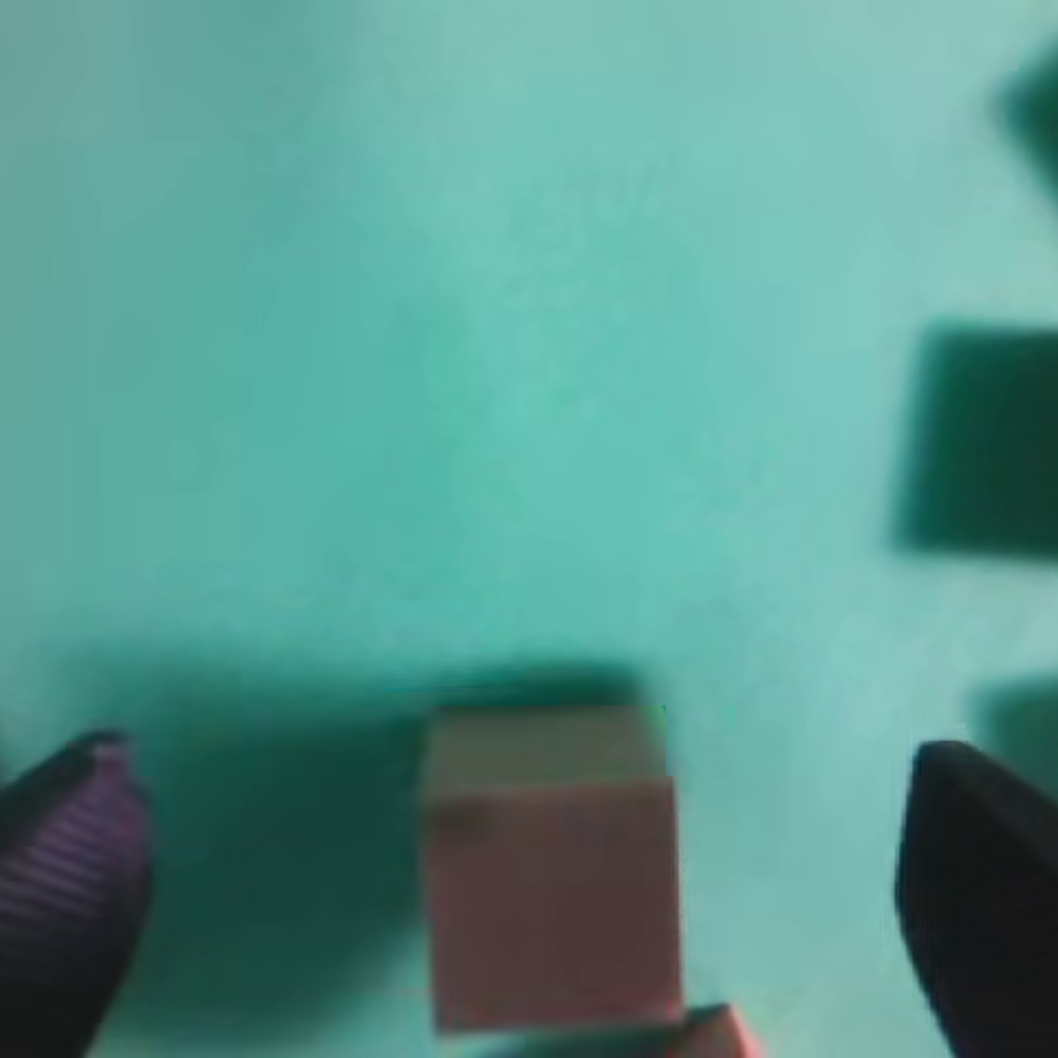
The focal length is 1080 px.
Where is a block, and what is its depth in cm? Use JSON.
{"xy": [552, 887], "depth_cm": 12.2}
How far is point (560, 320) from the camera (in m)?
0.140
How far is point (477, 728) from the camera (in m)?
0.142
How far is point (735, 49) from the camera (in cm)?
13.4
